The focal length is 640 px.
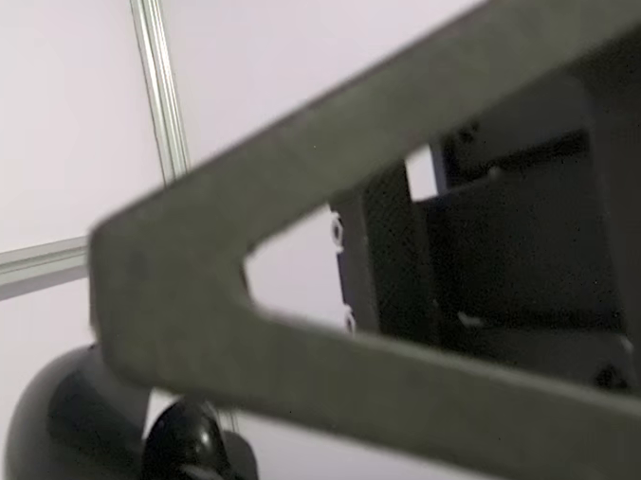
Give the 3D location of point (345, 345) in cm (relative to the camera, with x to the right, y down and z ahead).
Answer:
(0.2, 0.9, 6.4)

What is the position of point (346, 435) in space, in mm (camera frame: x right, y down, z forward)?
(2, 18, 64)

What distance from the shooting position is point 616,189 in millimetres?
77

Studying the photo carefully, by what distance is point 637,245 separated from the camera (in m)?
0.077

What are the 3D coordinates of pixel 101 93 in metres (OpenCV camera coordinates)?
(-0.281, -0.177, 0.773)

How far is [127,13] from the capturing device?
2.744 feet

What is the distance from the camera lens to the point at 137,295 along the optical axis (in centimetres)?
6.2

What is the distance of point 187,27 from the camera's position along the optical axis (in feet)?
2.838

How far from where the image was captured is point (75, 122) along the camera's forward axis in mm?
722

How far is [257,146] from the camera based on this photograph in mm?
64

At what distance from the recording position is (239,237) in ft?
0.208

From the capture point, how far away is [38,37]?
2.237 feet
